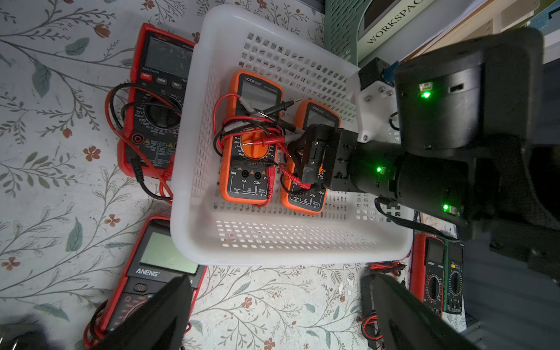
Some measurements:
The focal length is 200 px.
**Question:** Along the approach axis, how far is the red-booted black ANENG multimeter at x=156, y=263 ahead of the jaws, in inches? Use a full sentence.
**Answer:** The forward offset of the red-booted black ANENG multimeter at x=156, y=263 from the gripper's fingertips along the gripper's axis is 3.8 inches.

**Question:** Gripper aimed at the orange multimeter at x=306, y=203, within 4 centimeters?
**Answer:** nope

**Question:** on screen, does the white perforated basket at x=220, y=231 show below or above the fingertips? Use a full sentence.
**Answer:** In the image, the white perforated basket at x=220, y=231 is above the fingertips.

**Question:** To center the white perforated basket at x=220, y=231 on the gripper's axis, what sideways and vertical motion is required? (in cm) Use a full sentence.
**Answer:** It's 7.0 centimeters to the left and 7.4 centimeters down in the gripper's frame.

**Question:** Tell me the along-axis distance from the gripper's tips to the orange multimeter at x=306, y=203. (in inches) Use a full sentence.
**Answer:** Looking down the gripper's axis, the fingertips are behind the orange multimeter at x=306, y=203 by 7.7 inches.

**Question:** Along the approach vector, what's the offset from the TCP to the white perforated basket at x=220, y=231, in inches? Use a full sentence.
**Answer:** The forward offset of the white perforated basket at x=220, y=231 from the gripper's fingertips along the gripper's axis is 4.7 inches.

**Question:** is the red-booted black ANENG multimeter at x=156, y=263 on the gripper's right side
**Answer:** nope

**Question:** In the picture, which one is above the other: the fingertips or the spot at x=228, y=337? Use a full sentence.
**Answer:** The fingertips appear above the spot at x=228, y=337 in the picture.

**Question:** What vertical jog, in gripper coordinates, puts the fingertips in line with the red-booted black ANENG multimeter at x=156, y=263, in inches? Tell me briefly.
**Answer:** You'd move 3.9 inches down.

